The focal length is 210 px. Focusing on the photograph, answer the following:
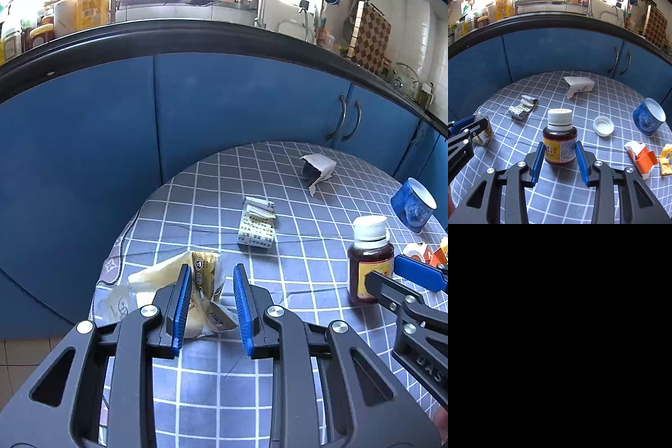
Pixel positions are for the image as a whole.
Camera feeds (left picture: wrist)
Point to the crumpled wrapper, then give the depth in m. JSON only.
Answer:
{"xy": [203, 276], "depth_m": 0.120}

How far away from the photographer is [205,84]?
8.51 inches

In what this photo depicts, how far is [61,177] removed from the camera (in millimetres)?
202

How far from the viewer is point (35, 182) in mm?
184

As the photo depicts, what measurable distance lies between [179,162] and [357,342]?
11.25 inches

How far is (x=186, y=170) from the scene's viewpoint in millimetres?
249

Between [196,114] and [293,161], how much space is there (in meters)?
0.156

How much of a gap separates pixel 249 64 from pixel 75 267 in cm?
44.2

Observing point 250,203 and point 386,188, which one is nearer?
point 250,203

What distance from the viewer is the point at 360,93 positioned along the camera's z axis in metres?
0.323

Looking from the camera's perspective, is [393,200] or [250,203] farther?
[393,200]

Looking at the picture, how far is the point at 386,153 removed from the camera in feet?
1.927

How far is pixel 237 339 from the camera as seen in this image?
0.442 ft

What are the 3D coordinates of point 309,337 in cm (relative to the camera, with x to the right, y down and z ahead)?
(3.4, 4.4, 7.0)

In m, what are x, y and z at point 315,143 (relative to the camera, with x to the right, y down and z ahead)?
(0.188, -0.161, 0.383)

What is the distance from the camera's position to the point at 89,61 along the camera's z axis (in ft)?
0.431

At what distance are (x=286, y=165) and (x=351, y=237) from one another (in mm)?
134

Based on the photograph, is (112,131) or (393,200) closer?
(112,131)
